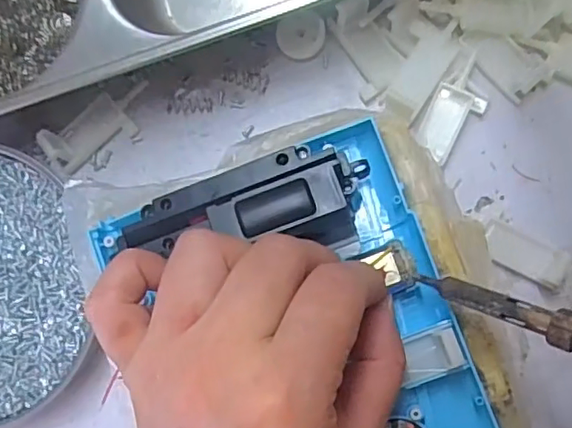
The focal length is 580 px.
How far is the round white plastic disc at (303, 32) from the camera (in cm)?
27.6
